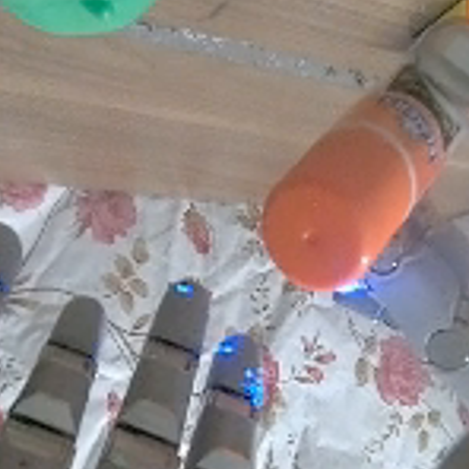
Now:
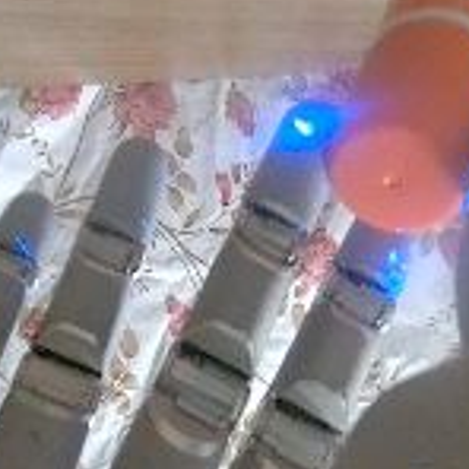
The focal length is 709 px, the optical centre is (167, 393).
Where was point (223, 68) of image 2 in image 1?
[184, 189]
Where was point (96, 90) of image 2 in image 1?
[61, 191]
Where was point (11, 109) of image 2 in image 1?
out of view
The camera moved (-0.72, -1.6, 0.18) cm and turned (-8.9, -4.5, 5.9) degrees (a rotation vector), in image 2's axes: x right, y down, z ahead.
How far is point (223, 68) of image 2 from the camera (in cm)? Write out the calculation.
Match in image 1: (184, 189)
Lens distortion: small, but non-square pixels can throw off triangulation
Depth ≈ 64.4 cm
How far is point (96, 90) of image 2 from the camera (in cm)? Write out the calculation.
Match in image 1: (61, 191)
Lens distortion: small, but non-square pixels can throw off triangulation
Depth ≈ 62.4 cm
